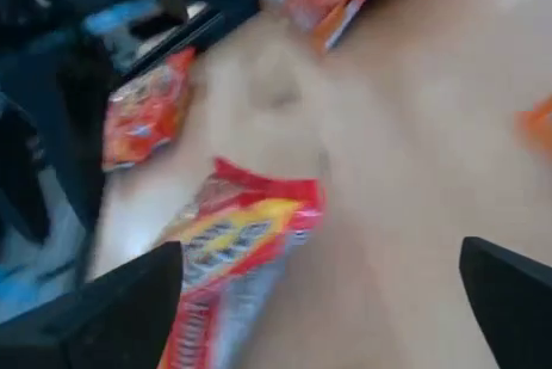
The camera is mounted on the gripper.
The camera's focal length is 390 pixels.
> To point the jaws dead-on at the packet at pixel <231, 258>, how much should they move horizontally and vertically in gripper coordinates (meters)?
Left: 0.035 m and down: 0.036 m.
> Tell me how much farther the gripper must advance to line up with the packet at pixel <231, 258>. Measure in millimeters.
61 mm.
